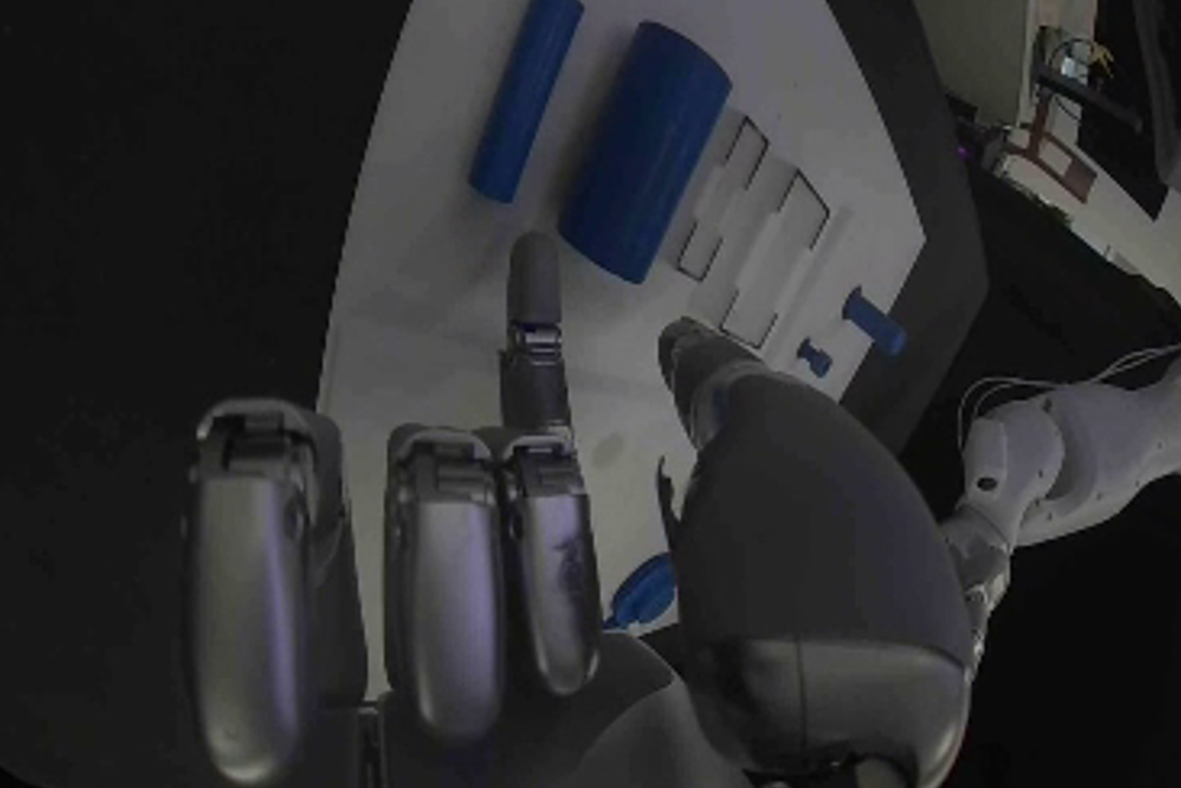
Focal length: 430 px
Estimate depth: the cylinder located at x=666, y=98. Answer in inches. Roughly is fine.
4 inches, roughly.
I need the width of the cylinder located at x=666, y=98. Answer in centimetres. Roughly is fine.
It measures about 3 centimetres.
